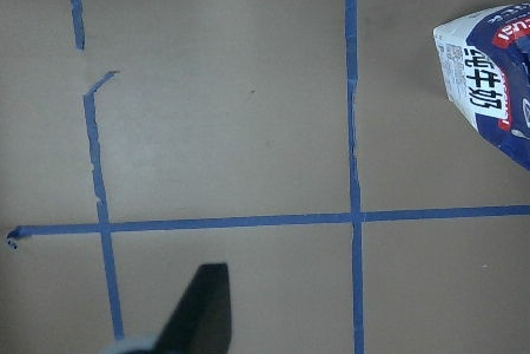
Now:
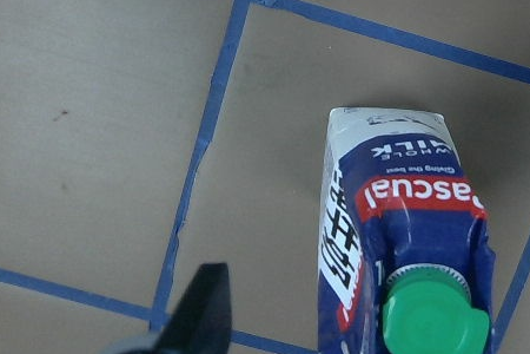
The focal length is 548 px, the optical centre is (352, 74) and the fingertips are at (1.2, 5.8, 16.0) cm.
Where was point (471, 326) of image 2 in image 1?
out of view
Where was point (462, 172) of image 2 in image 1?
out of view
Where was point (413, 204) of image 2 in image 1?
out of view
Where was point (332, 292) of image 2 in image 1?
[490, 117]
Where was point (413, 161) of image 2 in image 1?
[519, 13]
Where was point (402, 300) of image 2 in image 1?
out of view
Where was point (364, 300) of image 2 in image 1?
[519, 94]
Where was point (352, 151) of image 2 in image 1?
[474, 29]
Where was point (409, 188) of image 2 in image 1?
[523, 24]
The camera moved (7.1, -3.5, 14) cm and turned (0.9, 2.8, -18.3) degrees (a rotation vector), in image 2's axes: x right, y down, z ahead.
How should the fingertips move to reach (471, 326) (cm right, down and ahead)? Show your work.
In image 1: out of view, so can't triangulate
Estimated depth ~ 17.8 cm
Right of the camera = (x - centre x) * depth / focal length = (471 - 352) * 17.8 / 548 = 3.9 cm
Down from the camera = (y - centre y) * depth / focal length = (326 - 74) * 17.8 / 548 = 8.2 cm
From the fingertips = (right, down, depth) - fingertips = (3.9, 8.2, 17.8) - (1.2, 5.8, 16.0) = (2.7, 2.4, 1.8) cm
Between the fingers? no
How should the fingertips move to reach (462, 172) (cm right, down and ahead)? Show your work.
In image 1: out of view, so can't triangulate
Estimated depth ~ 21.2 cm
Right of the camera = (x - centre x) * depth / focal length = (462 - 352) * 21.2 / 548 = 4.3 cm
Down from the camera = (y - centre y) * depth / focal length = (172 - 74) * 21.2 / 548 = 3.8 cm
From the fingertips = (right, down, depth) - fingertips = (4.3, 3.8, 21.2) - (1.2, 5.8, 16.0) = (3.1, -2.0, 5.2) cm
Between the fingers? no
